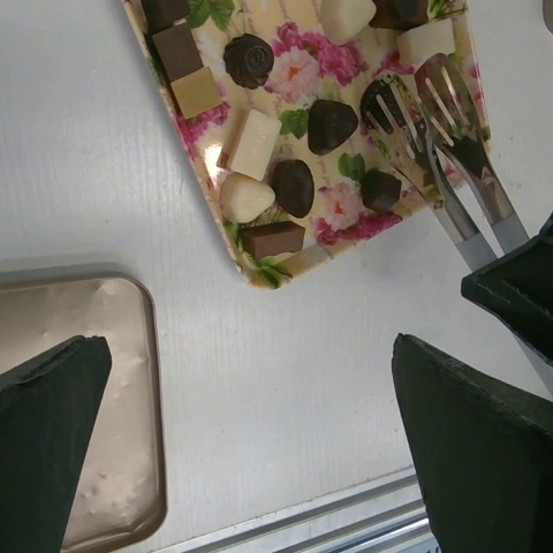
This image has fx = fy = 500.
[request] Viewing this photo on a small screen that starts at the top and scrolls down, which of the dark chocolate located at (293, 183) or the small square located at (174, 43) comes into view last?
1) the small square 2) the dark chocolate
[reply] 2) the dark chocolate
[request] Should I tell a person facing the camera to turn to their right from the small square located at (174, 43) to find the dark chocolate located at (293, 183)?
1) no 2) yes
[reply] 1) no
[request] If the small square located at (174, 43) is dragged toward the dark chocolate located at (293, 183), which side of the small square located at (174, 43) leads, right or left?
1) right 2) left
[reply] 1) right
